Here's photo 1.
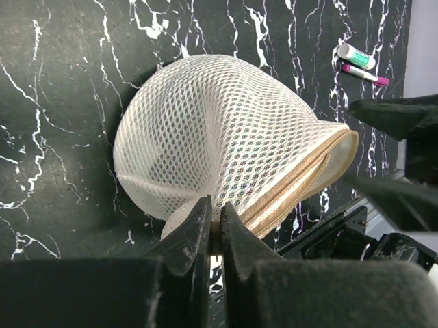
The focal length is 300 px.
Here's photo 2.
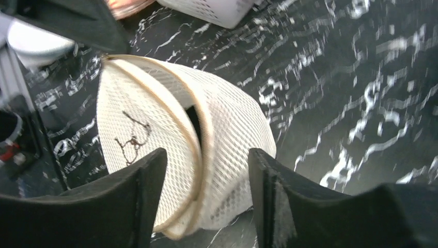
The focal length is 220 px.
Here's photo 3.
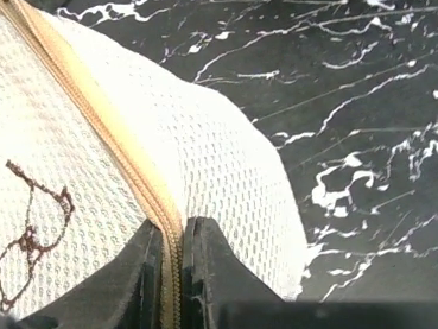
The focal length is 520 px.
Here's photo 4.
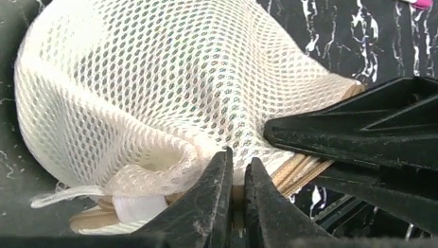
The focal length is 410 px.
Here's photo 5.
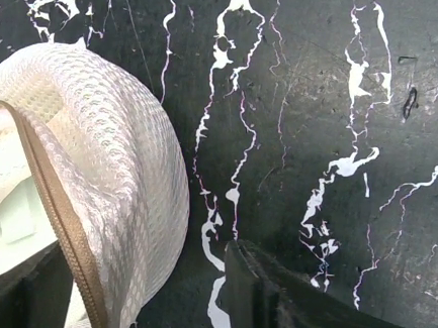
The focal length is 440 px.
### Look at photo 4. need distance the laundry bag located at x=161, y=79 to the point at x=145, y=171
~1.7 inches

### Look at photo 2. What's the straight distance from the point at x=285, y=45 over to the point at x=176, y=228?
~11.6 inches

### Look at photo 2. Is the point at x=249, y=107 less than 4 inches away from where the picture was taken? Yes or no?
no

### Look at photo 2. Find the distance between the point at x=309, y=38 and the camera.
~13.2 inches

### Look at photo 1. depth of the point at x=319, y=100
~16.8 inches

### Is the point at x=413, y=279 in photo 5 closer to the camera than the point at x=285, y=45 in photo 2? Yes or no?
yes

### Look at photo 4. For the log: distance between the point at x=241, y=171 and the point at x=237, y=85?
~1.7 inches

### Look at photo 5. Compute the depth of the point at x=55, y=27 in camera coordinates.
~9.9 inches

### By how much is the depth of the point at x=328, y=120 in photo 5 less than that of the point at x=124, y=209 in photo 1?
2.6 inches

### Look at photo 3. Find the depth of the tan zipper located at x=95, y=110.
~5.7 inches

